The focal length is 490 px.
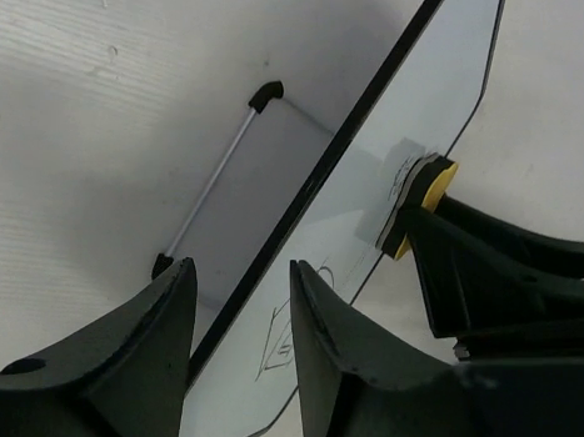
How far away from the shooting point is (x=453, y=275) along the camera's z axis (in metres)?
0.30

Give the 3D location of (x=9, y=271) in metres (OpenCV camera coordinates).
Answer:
(-0.168, 0.032, 0.280)

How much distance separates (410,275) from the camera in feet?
1.41

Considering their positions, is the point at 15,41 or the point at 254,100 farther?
the point at 254,100

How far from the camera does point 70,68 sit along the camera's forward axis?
270 millimetres

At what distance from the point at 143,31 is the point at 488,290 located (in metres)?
0.25

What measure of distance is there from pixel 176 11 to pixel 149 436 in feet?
0.86

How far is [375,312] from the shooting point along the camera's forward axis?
422 millimetres

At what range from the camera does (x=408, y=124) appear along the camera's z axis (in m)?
0.24

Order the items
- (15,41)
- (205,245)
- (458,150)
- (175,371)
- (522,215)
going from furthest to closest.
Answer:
(522,215)
(458,150)
(205,245)
(15,41)
(175,371)

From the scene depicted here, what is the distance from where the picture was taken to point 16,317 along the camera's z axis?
28.9 centimetres

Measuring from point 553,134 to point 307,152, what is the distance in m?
0.26

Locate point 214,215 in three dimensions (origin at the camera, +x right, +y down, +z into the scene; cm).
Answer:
(-5.3, -0.2, 33.1)

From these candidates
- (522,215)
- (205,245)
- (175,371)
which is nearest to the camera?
(175,371)

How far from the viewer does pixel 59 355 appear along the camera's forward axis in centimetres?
7.8

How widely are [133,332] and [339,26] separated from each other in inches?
11.78

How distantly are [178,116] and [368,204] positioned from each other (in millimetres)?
131

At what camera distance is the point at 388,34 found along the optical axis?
35.8 centimetres

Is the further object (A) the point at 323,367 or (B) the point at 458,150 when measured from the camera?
(B) the point at 458,150

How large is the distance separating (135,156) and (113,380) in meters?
0.25

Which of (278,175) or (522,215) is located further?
(522,215)

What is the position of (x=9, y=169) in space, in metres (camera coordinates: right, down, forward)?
(-0.160, -0.028, 0.267)

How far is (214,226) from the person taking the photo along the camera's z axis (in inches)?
13.13
